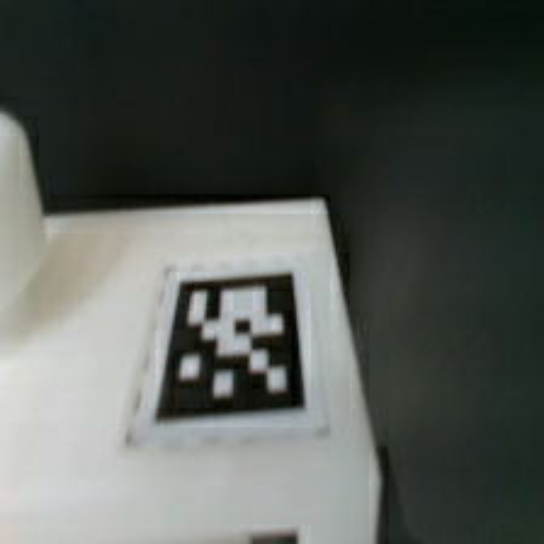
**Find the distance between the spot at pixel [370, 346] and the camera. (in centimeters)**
9.7 centimeters.

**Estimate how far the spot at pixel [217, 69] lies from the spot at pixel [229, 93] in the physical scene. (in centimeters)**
0.4 centimeters.

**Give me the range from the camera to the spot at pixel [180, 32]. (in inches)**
2.9 inches.

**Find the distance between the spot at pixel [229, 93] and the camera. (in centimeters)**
7.8 centimeters.

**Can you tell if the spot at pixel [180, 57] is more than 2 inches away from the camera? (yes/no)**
Yes.

